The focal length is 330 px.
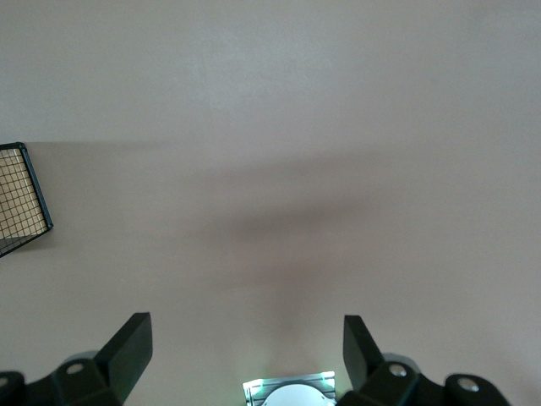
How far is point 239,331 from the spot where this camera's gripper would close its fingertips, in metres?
0.540

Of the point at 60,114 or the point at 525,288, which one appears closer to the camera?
the point at 60,114

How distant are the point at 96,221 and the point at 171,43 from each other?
1.099 ft

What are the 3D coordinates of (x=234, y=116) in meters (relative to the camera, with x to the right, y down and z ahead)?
(-0.063, -0.146, 0.543)

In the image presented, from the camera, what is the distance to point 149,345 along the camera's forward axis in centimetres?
14.8

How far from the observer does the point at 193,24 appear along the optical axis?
502 mm

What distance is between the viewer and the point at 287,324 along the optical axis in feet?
2.169

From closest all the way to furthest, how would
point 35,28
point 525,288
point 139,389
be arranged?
1. point 35,28
2. point 525,288
3. point 139,389

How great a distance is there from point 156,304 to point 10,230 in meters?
0.281

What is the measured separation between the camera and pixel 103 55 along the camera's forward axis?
512 millimetres

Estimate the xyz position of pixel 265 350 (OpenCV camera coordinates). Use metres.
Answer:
(-0.016, 0.304, 0.678)

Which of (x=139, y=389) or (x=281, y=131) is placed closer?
(x=281, y=131)

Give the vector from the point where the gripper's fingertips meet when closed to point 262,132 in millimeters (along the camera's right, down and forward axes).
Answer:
(-6, -181, 387)

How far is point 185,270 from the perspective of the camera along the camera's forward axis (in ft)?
2.040

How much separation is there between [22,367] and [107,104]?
580 millimetres

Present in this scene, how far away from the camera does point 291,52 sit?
0.517 meters

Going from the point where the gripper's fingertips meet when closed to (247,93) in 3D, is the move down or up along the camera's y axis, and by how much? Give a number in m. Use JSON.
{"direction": "up", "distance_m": 0.240}

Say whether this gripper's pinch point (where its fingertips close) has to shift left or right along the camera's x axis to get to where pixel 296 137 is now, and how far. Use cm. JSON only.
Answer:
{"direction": "right", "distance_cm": 5.1}

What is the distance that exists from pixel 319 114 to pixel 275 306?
37.4 cm

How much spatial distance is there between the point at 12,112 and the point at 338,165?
1.808 ft

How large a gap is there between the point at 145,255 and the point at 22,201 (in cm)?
22.3

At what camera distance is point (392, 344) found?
68.1 centimetres

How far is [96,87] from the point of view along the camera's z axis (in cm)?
52.6

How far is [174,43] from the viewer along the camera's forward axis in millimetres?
510

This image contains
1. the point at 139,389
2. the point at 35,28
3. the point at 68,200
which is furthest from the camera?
the point at 139,389

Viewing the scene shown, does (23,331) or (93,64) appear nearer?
(93,64)

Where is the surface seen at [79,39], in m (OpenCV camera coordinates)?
(-0.301, -0.257, 0.505)
